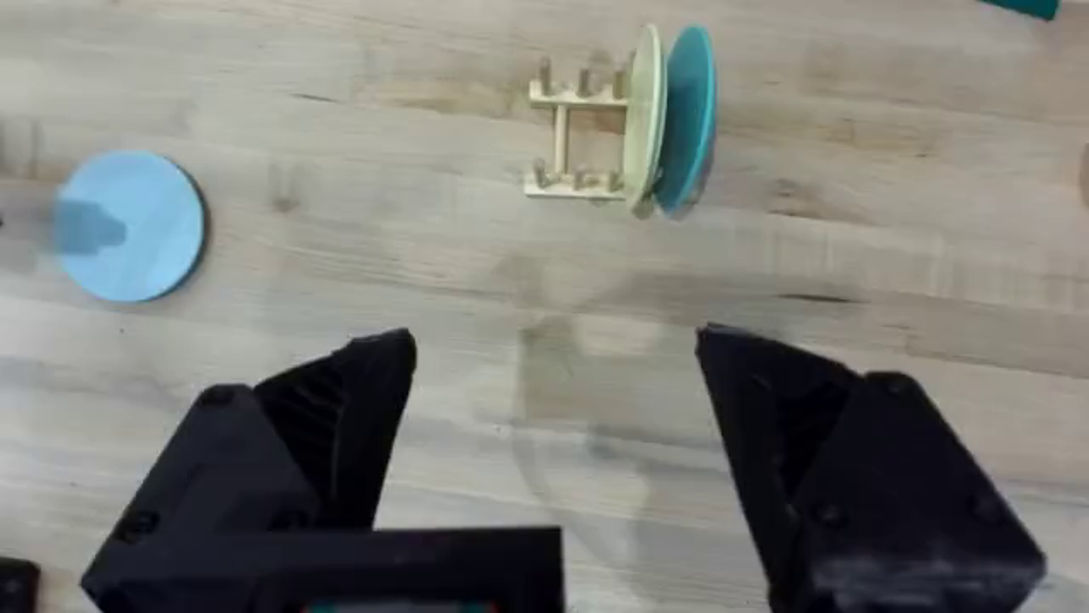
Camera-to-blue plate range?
Somewhere near 47.1 cm.

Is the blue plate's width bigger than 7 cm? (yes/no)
Yes.

